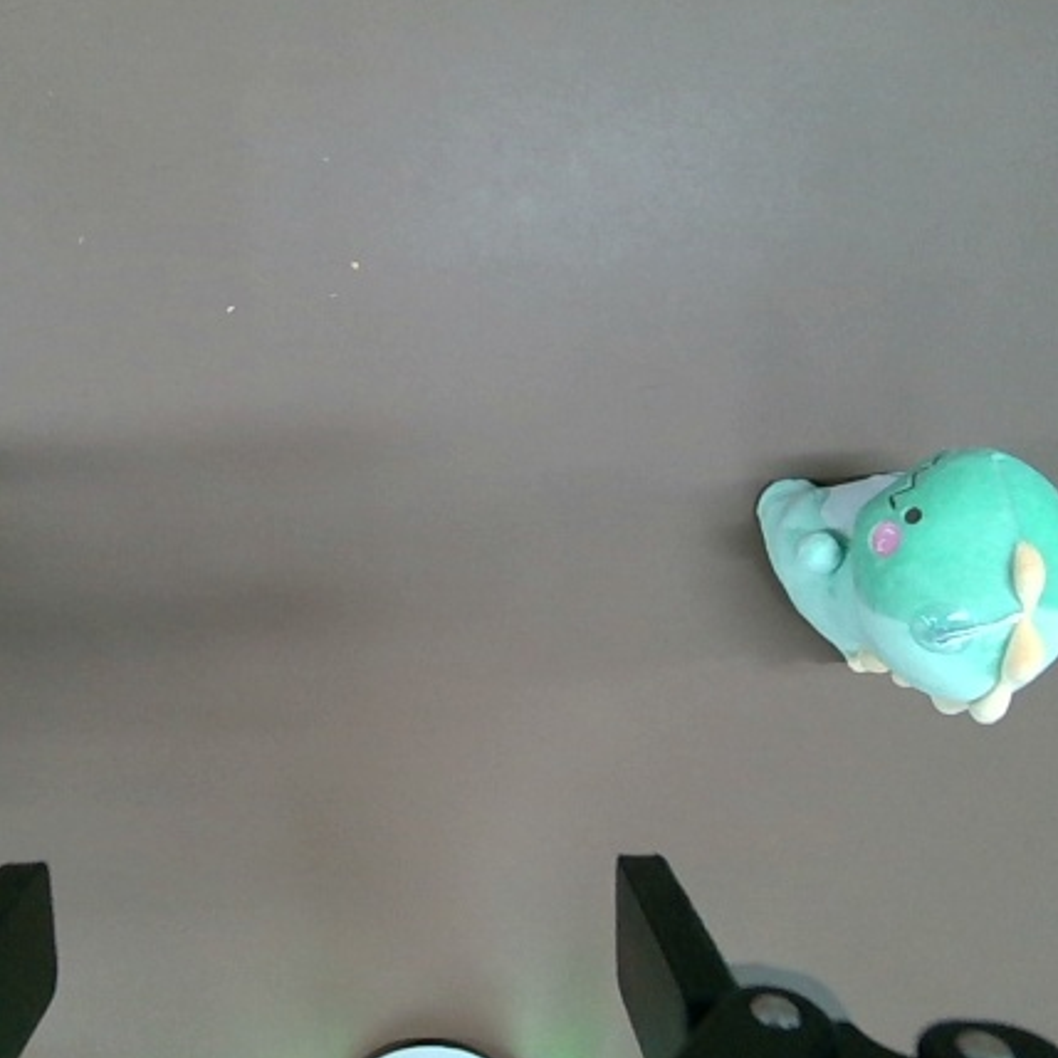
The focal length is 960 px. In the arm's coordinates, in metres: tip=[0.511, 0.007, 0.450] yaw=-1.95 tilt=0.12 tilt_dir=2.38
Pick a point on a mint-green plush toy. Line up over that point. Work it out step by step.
Mint-green plush toy: pixel (940, 572)
Spot straight below the gripper: (407, 457)
Gap right in the image ≈ 0.253 m
Gap up in the image ≈ -0.028 m
Image right, in the arm's axes = (cos(yaw), sin(yaw)) = (cos(-1.95), sin(-1.95)) = (-0.370, -0.929)
Image up, in the arm's axes = (-sin(yaw), cos(yaw)) = (0.929, -0.370)
Move = gap right × image right + gap up × image up = 0.253 × (-0.370, -0.929) + (-0.028) × (0.929, -0.370) = (-0.120, -0.225) m
New position = tip + move = (0.511, 0.007) + (-0.120, -0.225) = (0.391, -0.218) m
Distance to move = √((-0.120)² + (-0.225)²) = 0.255 m
Lined up to begin with (within 0.02 m)? 0.255 ≥ 0.02, so no
